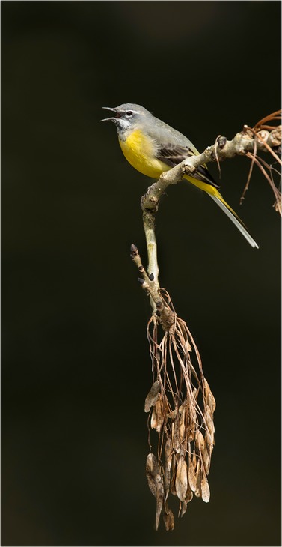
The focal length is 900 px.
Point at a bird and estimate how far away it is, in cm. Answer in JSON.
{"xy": [164, 152], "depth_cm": 76.5}
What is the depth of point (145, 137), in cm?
76.3
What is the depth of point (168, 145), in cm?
76.6
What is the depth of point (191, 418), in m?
0.628
